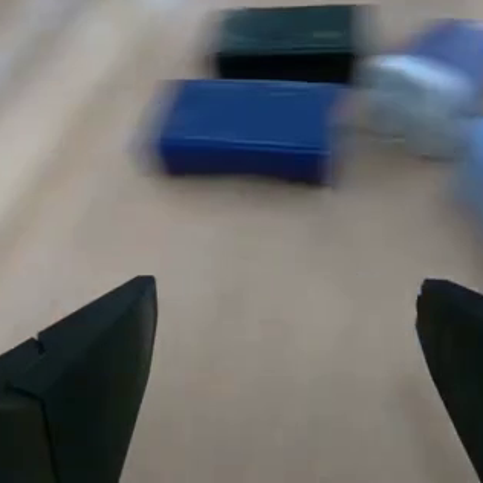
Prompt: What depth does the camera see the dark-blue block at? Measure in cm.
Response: 16

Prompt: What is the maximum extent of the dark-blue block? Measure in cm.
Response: 6

